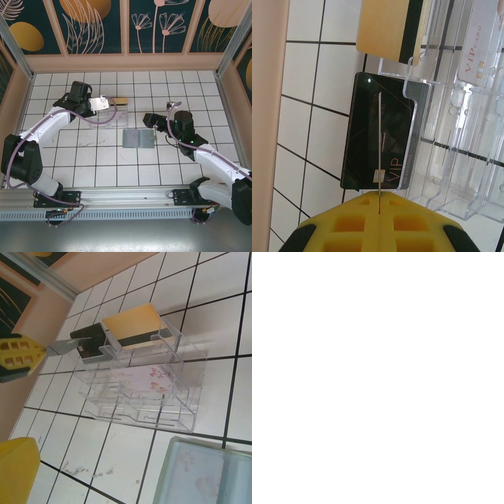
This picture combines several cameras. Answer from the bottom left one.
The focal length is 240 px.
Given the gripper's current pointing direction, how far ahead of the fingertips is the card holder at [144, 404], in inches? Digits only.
8.8
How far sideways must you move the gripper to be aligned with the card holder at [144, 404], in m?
left: 0.011
